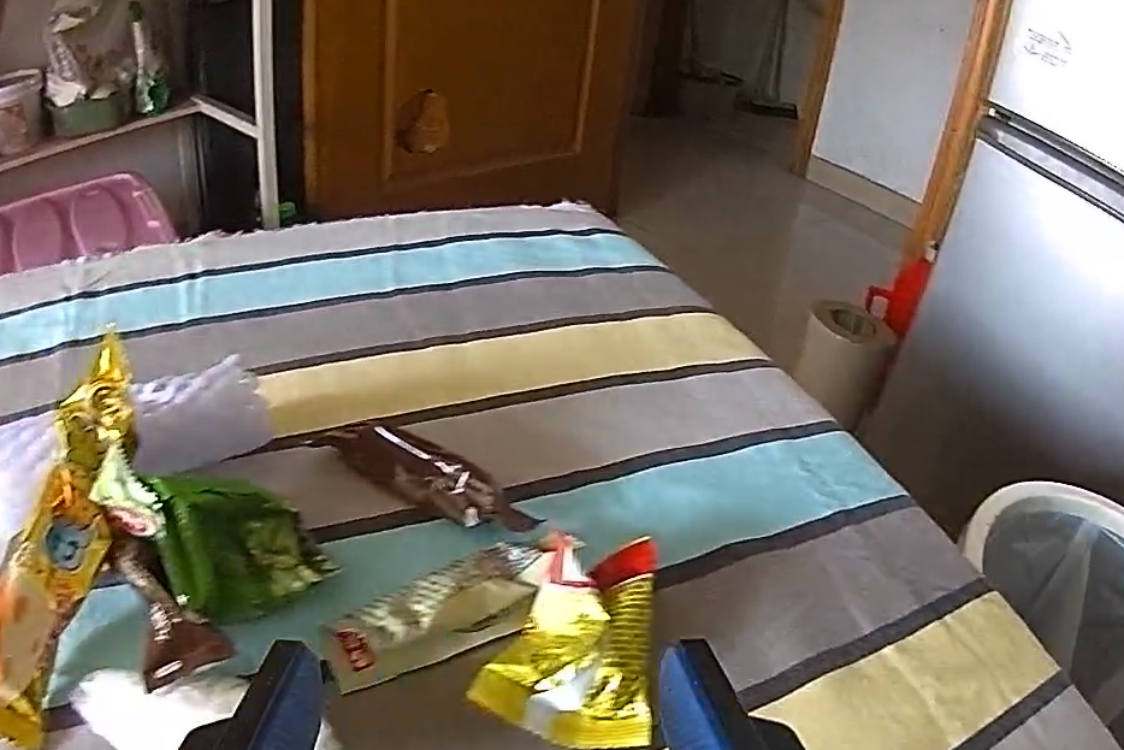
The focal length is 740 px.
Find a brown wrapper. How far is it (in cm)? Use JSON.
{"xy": [427, 474], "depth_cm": 24.7}
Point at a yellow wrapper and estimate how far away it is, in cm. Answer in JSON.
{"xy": [46, 573], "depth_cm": 18.4}
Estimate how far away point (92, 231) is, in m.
0.842
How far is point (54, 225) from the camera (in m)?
0.853
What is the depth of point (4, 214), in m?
0.893
